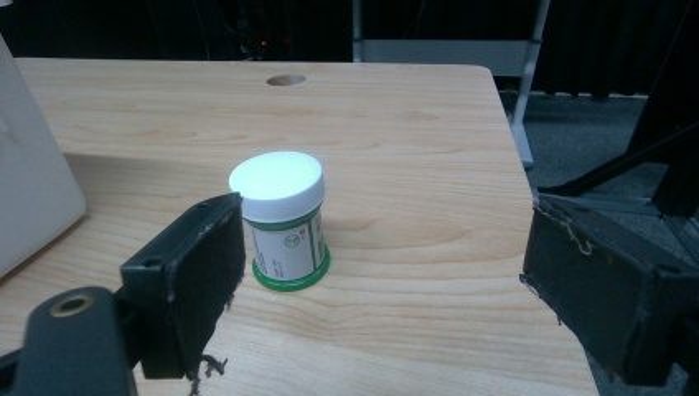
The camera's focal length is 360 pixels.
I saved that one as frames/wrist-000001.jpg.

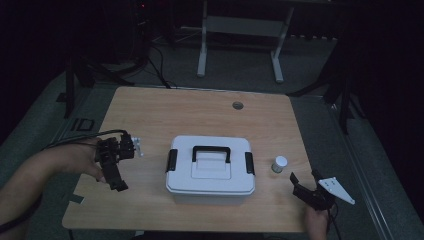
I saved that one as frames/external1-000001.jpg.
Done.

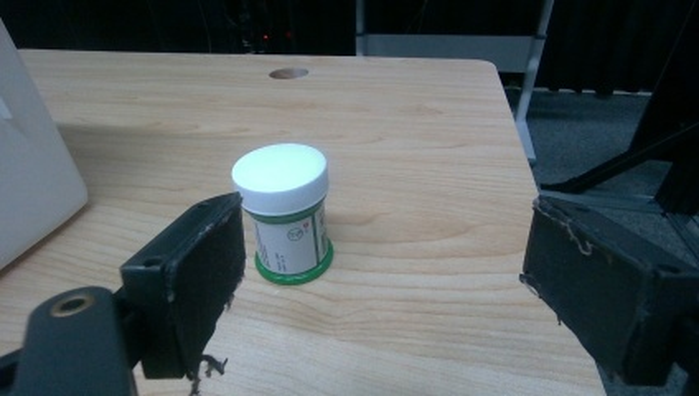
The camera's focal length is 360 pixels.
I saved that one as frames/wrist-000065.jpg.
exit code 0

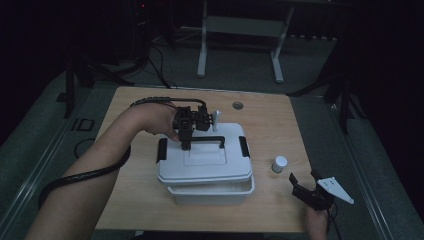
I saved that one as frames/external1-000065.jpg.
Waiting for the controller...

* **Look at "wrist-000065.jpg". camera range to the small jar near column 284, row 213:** 14.1 centimetres
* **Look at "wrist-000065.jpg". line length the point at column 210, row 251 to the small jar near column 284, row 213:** 6.2 centimetres
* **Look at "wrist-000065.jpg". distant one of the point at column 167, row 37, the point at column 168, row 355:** The point at column 167, row 37
